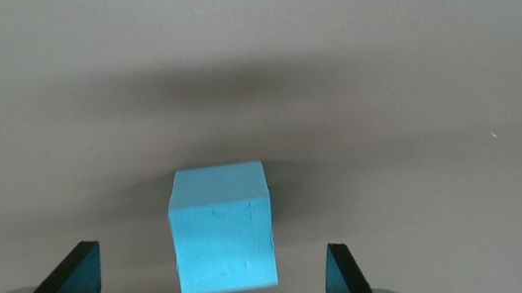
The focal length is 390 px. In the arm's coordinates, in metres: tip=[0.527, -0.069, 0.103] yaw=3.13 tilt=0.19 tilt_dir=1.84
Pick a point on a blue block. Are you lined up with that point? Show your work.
Blue block: pixel (219, 202)
Going straight down, the gripper lands at: (215, 152)
Offset right in the picture ~ 0.002 m
Offset up in the picture ~ -0.009 m
Picture right, in the arm's axes = (cos(yaw), sin(yaw)) = (cos(3.13), sin(3.13)) = (-1.000, 0.012)
Picture up, in the arm's axes = (-sin(yaw), cos(yaw)) = (-0.012, -1.000)
Move = offset right * picture right + offset up * picture up = 0.002 * (-1.000, 0.012) + (-0.009) * (-0.012, -1.000) = (-0.002, 0.009) m
Goal = tip + move = (0.527, -0.069) + (-0.002, 0.009) = (0.525, -0.060) m
Length of the move = sqrt((-0.002)**2 + 0.009**2) = 0.009 m
Lined up (within 0.02 m)? 0.009 < 0.02, so yes
